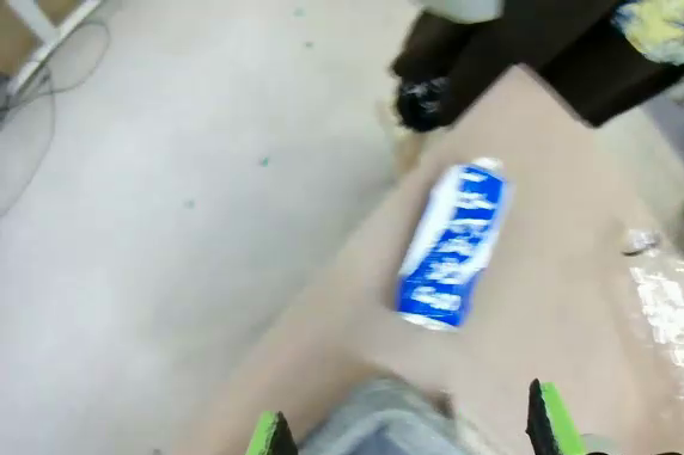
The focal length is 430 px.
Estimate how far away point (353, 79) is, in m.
1.212
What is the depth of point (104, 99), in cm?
106.7
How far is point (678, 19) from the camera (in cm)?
30.0
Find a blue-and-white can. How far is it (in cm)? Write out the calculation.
Location: (453, 245)
Endpoints: (420, 324), (487, 158)
Size in the image = √((487 - 420)² + (324 - 158)²) = 179 px
Physical size ≈ 14.1 cm
Depth = focal length · physical size / size in the image = 430 · 14.1 / 179 = 33.9 cm
